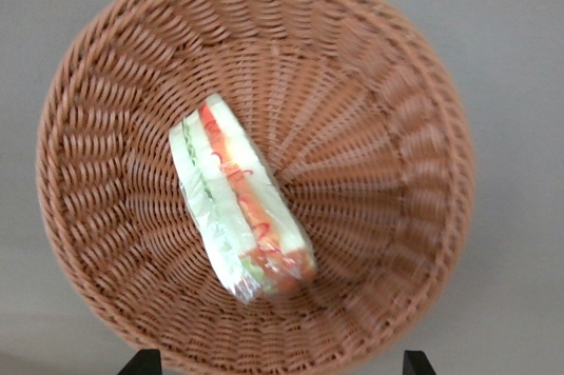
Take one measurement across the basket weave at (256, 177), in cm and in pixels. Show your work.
True size ≈ 28.9 cm
Edges: (38, 177), (472, 177)
Size in the image = 472 - 38 = 434 px
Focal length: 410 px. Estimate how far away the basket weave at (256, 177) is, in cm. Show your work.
Depth = focal length * true size / size in the image = 410 * 28.9 / 434 = 27.3 cm
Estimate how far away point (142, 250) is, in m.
0.33
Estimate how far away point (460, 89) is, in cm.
30.7
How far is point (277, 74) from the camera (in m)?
0.29
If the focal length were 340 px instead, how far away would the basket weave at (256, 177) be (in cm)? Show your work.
Depth = focal length * true size / size in the image = 340 * 28.9 / 434 = 22.6 cm
